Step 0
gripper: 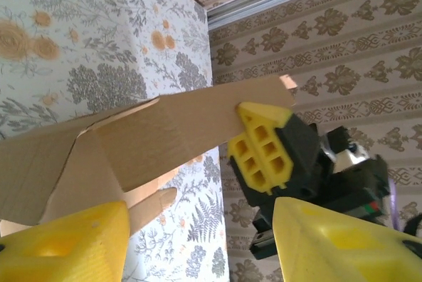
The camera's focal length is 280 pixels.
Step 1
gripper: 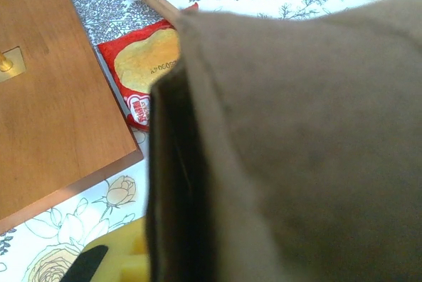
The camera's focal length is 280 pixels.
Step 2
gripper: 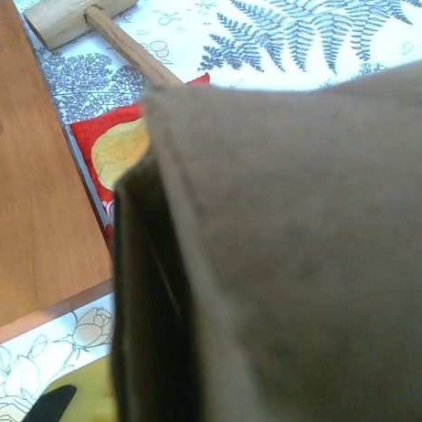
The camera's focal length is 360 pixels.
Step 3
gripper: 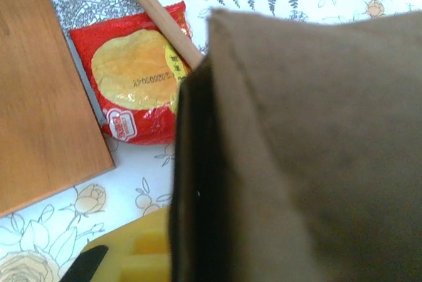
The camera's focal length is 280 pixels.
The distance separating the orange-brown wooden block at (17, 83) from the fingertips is fourteen centimetres.
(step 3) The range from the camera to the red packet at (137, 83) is seventeen centimetres.
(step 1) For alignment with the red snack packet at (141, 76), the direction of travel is left.
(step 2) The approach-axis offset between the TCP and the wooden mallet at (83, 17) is eighteen centimetres.
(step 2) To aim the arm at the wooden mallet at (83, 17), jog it seven centimetres to the left and nine centimetres up.
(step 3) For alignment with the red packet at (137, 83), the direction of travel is left.
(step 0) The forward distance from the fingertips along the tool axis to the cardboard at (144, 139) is five centimetres.
